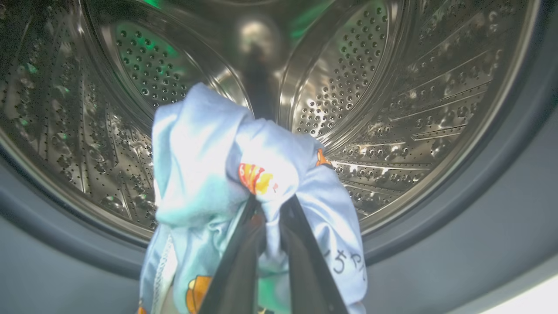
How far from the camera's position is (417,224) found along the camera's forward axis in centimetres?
15.4

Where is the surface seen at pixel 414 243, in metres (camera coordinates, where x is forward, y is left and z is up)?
(0.149, -0.096, -0.065)

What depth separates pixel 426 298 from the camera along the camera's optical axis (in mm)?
127

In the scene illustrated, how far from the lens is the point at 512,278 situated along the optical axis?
9.9 centimetres

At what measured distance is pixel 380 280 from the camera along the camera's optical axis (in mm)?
152

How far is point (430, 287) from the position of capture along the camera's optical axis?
0.129m

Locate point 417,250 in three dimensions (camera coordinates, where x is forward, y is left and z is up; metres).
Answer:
(0.145, -0.096, -0.068)

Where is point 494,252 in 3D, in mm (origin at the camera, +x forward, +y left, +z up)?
(109, -116, -54)

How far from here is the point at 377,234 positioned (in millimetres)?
175

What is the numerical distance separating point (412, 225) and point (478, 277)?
4.9cm

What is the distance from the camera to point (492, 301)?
10.5 centimetres

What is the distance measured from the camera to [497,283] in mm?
104

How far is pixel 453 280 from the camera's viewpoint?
0.399ft
